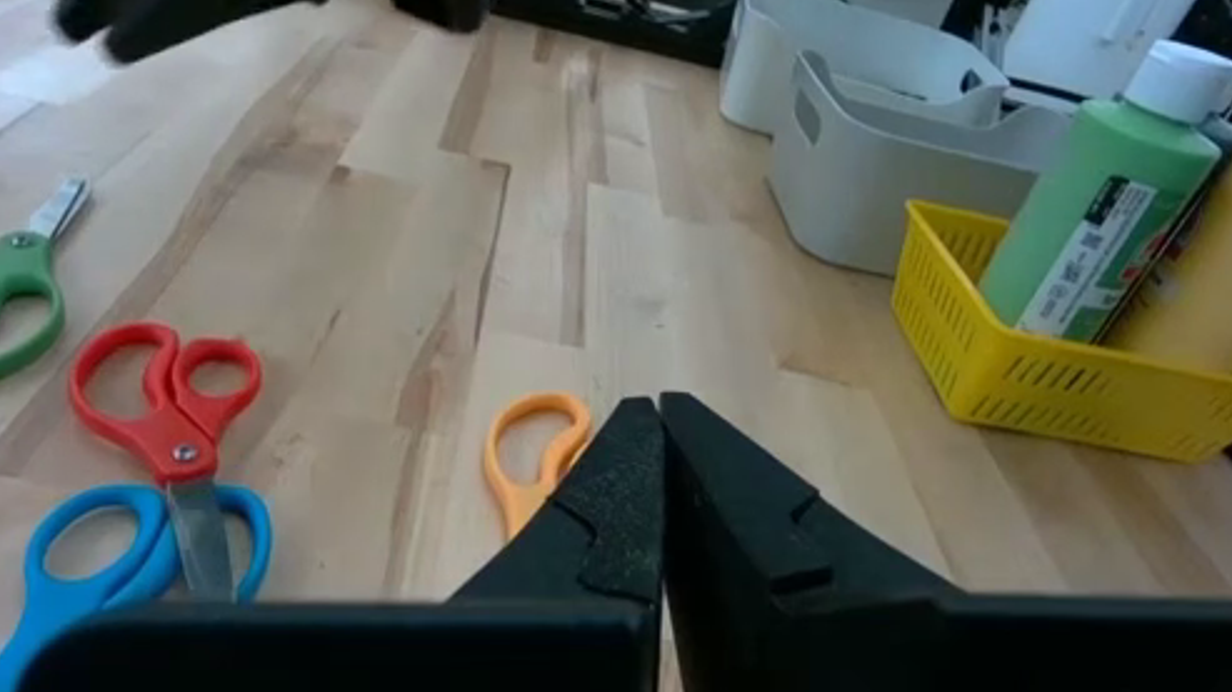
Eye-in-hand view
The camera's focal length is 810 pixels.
| the green bottle seen at 1115,188 physical width | 4.8 centimeters. |
| the green bottle seen at 1115,188 length | 11.5 centimeters. |
| the yellow tray seen at 1015,380 camera depth | 33.0 centimeters. |
| the orange scissors seen at 516,495–the green bottle seen at 1115,188 distance | 24.2 centimeters. |
